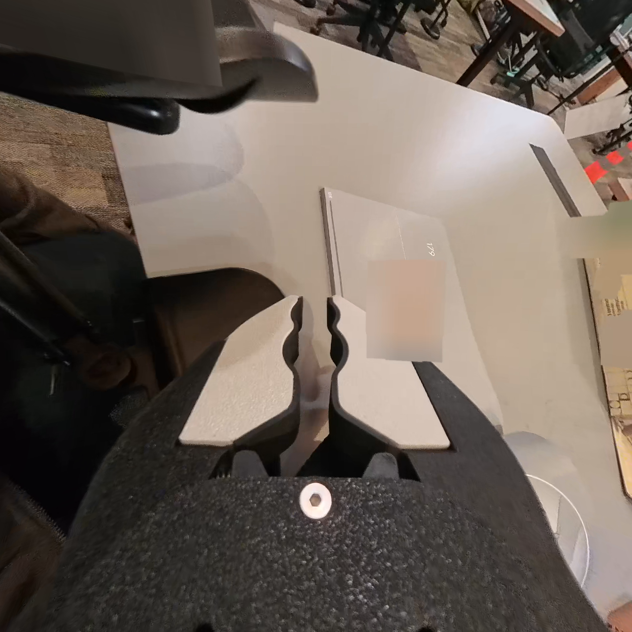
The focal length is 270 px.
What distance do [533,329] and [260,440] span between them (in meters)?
0.307

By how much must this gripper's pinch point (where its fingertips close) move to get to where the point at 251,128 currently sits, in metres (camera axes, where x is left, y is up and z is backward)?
(0.045, 0.125, -0.044)

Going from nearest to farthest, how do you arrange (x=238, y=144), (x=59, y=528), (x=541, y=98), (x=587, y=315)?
(x=59, y=528), (x=238, y=144), (x=587, y=315), (x=541, y=98)

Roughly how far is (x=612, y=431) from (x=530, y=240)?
0.220 metres

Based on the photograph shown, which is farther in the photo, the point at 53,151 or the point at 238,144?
the point at 53,151

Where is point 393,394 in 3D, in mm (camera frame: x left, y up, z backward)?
(-22, -23, -76)

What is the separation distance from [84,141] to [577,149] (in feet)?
17.587

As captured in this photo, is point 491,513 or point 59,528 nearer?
point 491,513

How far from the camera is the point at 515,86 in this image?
10.761 ft

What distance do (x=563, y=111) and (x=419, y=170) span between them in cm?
549.9

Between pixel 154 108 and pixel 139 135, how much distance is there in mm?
98

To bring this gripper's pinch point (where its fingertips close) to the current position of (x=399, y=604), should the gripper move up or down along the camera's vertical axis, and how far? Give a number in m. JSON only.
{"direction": "down", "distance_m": 0.051}

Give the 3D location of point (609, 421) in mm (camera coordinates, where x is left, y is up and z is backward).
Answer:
(-303, -109, -274)

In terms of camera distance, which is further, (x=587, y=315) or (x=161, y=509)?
(x=587, y=315)

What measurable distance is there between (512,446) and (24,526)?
255 millimetres

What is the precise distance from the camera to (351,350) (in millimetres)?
93

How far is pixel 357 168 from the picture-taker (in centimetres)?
22.5

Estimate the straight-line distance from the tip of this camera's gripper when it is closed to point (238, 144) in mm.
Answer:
124

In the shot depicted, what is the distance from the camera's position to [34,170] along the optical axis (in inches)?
33.73

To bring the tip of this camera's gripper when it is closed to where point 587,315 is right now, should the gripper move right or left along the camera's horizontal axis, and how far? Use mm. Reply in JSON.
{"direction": "right", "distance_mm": 336}

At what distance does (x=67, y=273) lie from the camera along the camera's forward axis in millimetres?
145

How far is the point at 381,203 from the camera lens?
0.223 metres

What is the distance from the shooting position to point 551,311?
293mm

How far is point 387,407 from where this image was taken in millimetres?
73

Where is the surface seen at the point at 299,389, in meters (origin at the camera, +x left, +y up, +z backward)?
(0.005, -0.021, -0.077)

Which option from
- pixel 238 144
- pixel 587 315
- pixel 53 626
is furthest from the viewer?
pixel 587 315

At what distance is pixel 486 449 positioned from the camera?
64 millimetres
